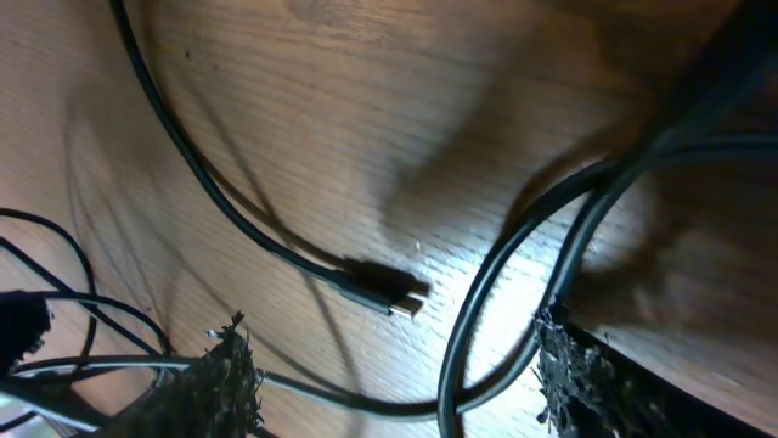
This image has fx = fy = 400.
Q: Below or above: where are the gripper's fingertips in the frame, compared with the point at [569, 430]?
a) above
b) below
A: a
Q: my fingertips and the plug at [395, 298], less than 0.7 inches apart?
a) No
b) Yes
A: a
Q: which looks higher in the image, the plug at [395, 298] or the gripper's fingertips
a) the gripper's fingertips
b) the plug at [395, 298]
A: b
